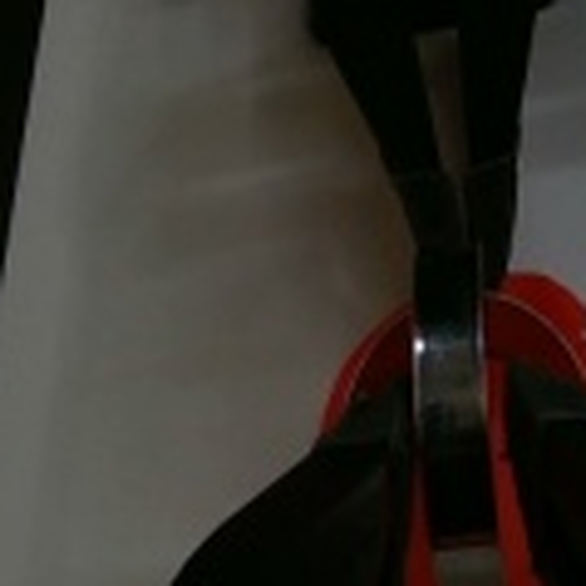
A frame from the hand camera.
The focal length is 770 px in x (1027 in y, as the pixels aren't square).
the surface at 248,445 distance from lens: 20.5 cm
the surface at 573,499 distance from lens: 9.8 cm
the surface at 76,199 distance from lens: 24.9 cm
